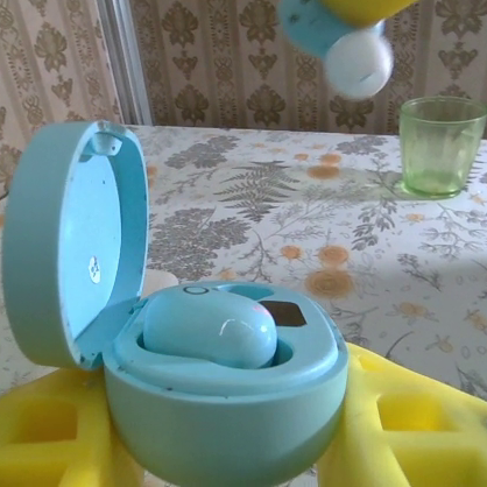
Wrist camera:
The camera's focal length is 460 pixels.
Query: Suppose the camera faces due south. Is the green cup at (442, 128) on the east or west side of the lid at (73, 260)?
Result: west
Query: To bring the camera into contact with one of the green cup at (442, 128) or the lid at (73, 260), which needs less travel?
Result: the lid
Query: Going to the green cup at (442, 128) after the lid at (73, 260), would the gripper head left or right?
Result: right
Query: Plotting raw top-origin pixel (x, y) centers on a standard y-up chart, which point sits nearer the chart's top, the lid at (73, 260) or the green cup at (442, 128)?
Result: the lid
